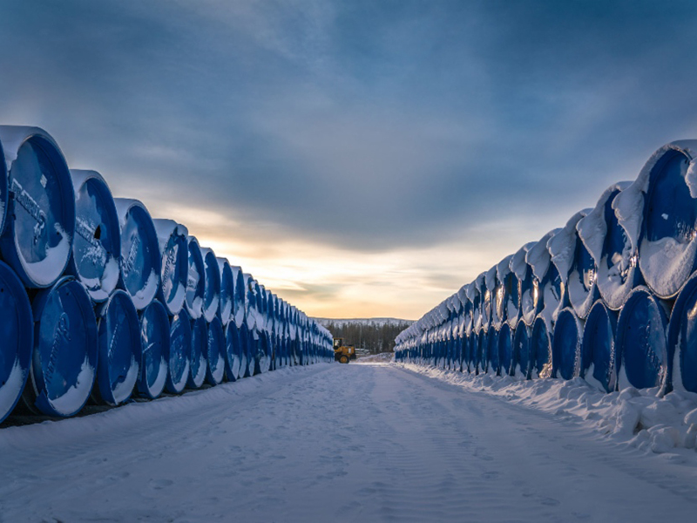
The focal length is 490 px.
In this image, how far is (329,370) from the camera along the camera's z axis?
65.4 feet

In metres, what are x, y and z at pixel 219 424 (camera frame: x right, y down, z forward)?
(-1.36, 1.72, 5.23)

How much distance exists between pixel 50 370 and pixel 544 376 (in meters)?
7.35

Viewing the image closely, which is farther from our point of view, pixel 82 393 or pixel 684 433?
pixel 82 393

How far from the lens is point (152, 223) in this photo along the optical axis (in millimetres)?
6717

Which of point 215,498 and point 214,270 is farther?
point 214,270

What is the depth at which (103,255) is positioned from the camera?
18.2 feet

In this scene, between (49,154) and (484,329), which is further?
(484,329)

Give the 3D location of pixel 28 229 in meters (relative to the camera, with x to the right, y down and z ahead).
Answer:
(-2.65, -0.26, 4.14)

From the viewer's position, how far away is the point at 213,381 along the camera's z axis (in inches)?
377

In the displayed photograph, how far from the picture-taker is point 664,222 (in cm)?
518

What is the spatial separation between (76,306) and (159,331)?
2.21 m

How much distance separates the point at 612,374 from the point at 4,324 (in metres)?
6.34

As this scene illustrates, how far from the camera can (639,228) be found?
544 centimetres

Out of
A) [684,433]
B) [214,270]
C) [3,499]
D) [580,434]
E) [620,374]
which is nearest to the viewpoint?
[3,499]

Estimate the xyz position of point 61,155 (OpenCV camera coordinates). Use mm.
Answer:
(-2568, -947, 4462)

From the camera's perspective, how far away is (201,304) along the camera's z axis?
8.74 metres

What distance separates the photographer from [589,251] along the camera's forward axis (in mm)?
6644

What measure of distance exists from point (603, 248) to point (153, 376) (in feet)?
21.0

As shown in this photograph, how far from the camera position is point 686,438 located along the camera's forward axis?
12.3 feet

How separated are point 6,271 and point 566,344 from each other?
736 centimetres

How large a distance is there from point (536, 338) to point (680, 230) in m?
4.54

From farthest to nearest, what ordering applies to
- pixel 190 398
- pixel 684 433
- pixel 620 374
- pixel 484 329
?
pixel 484 329, pixel 190 398, pixel 620 374, pixel 684 433
